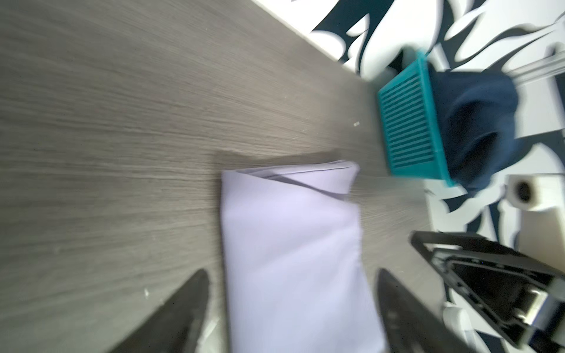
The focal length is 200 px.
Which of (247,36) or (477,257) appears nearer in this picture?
(477,257)

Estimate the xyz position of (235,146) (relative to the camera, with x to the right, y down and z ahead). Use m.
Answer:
(-0.054, -0.022, 0.201)

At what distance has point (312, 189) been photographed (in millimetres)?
241

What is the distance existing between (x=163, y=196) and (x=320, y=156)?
0.205m

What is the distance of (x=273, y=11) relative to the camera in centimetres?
30.8

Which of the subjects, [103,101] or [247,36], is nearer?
[103,101]

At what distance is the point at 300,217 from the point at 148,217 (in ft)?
0.456

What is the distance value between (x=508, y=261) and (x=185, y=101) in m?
0.303

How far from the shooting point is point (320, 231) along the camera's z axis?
0.238 meters

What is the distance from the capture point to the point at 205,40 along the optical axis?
199 millimetres

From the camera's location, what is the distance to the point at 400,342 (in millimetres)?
77

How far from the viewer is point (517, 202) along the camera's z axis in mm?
201

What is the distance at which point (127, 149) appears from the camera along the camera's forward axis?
0.465ft

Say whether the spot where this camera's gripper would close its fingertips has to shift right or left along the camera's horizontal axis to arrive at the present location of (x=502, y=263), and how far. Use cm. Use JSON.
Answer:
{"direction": "right", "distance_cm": 18.0}

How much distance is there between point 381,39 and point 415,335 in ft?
1.491

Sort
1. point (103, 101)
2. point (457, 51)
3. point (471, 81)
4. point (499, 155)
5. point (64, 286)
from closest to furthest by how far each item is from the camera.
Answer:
point (64, 286) → point (103, 101) → point (499, 155) → point (471, 81) → point (457, 51)

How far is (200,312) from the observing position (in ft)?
0.289

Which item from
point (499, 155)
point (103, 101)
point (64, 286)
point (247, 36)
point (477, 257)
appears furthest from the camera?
point (499, 155)

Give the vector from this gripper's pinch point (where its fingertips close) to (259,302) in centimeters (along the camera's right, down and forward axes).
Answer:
(-2.5, 5.7, 7.8)

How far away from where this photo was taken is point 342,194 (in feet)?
0.954

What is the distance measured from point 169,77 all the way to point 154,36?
33mm

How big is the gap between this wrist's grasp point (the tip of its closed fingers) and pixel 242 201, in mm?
97

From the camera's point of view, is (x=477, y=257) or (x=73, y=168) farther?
(x=477, y=257)

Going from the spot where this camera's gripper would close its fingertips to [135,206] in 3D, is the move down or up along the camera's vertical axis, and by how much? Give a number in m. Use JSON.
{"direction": "up", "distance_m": 0.026}

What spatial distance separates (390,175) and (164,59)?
457 millimetres

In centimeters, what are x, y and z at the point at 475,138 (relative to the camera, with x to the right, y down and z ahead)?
(29.2, -4.6, 31.0)

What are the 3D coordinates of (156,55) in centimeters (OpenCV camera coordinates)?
(-11.2, -8.9, 16.5)
